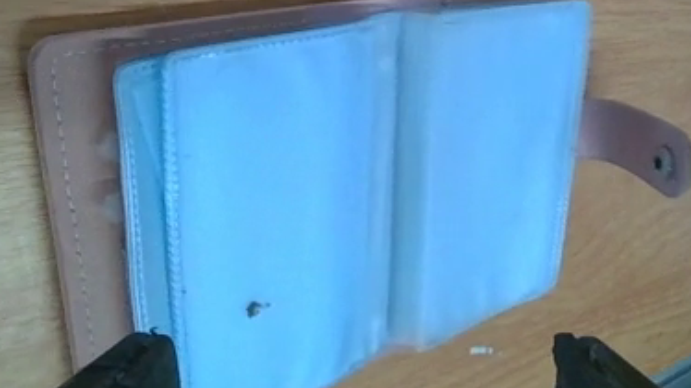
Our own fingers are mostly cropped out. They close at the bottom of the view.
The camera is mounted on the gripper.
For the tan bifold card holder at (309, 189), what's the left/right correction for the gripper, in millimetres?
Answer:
Left by 13 mm
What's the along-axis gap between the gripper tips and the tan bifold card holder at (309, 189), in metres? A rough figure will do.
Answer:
Around 0.07 m
